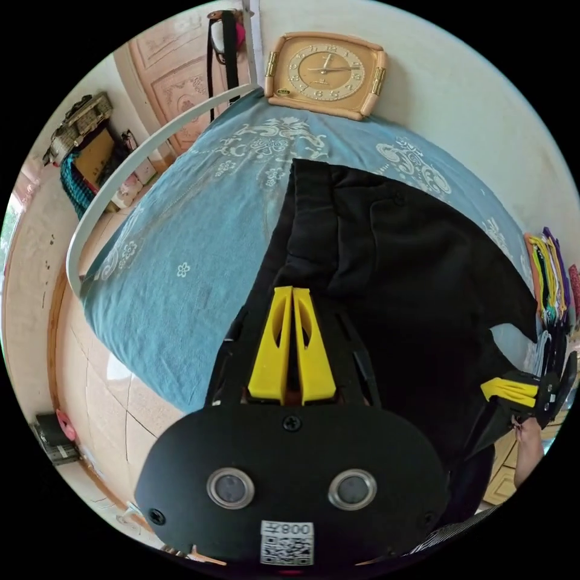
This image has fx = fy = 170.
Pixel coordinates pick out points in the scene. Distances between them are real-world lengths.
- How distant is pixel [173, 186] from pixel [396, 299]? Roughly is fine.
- It comes to 22in.
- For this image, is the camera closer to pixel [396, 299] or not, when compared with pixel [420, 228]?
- Yes.
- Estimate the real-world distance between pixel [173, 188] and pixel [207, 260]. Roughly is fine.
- It comes to 10in.
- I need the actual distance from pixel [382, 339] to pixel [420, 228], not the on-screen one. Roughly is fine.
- roughly 10in
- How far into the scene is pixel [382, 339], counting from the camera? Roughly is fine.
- Its depth is about 9in.
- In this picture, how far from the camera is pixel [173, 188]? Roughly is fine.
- Somewhere near 12in.
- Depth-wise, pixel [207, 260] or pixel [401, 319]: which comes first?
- Pixel [401, 319], I think.
